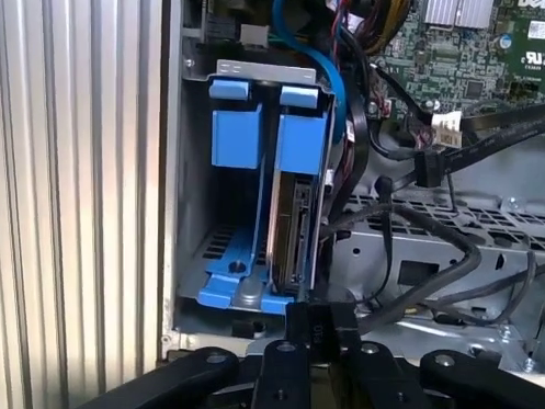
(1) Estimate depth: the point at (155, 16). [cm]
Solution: around 33.2 cm
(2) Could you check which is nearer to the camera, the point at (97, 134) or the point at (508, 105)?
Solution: the point at (508, 105)
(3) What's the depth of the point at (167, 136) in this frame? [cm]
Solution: around 19.0 cm
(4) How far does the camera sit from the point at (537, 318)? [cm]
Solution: around 23.7 cm
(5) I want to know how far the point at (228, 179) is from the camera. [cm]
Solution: around 32.8 cm
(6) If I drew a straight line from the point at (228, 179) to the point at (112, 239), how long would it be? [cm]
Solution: around 13.8 cm
